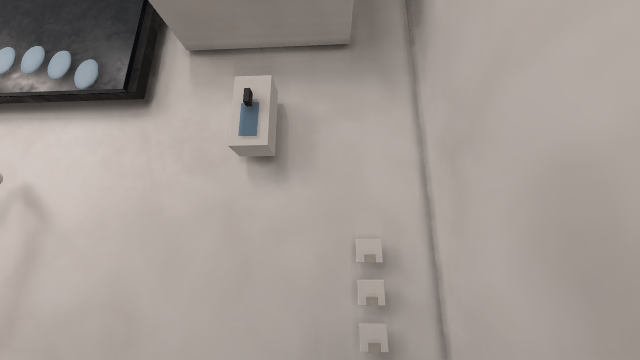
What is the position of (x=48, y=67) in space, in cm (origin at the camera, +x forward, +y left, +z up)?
(91.2, 103.5, 42.9)

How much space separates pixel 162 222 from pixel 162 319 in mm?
316

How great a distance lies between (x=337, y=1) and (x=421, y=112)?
0.484m

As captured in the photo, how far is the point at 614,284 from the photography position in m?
0.284

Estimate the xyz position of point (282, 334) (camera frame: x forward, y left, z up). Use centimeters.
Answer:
(74.9, 11.7, -48.4)

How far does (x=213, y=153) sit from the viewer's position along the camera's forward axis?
0.915 m

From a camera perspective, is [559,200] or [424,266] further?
[424,266]

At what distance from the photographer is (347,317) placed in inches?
29.60

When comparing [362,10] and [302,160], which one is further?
[362,10]

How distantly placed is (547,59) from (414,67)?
2.087 feet

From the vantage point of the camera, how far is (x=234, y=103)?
2.639ft

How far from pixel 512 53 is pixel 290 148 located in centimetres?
66.7

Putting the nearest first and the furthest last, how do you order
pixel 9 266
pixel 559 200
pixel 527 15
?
pixel 559 200
pixel 527 15
pixel 9 266

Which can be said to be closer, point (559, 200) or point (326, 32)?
point (559, 200)

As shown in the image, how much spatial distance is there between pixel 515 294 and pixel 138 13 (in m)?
1.508

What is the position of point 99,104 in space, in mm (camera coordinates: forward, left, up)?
(998, 919, 315)

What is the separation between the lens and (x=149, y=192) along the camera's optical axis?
88.9cm

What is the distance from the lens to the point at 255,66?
3.297 feet

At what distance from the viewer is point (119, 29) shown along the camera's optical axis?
0.957 meters

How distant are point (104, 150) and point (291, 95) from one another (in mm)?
768

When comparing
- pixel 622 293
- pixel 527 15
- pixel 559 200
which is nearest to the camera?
pixel 622 293

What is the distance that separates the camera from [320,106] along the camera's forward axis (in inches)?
37.10

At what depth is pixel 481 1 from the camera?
0.525 m
